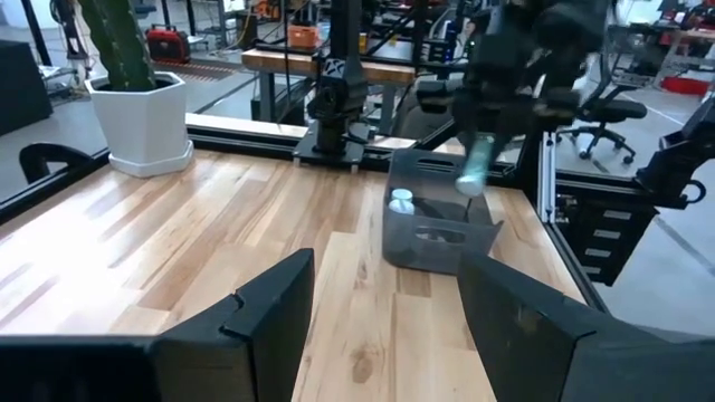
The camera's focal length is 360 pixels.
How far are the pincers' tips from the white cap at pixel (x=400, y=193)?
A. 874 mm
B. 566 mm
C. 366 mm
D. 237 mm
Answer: C. 366 mm
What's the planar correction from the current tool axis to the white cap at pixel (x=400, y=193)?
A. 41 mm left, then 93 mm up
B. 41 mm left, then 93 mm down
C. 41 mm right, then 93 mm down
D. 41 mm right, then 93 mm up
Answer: C. 41 mm right, then 93 mm down
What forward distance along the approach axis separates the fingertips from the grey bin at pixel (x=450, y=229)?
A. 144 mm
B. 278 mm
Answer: B. 278 mm
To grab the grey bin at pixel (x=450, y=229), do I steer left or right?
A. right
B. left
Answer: A. right
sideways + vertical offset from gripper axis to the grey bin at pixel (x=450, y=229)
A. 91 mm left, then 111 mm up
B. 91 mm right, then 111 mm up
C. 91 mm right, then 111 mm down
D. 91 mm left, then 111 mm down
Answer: C. 91 mm right, then 111 mm down
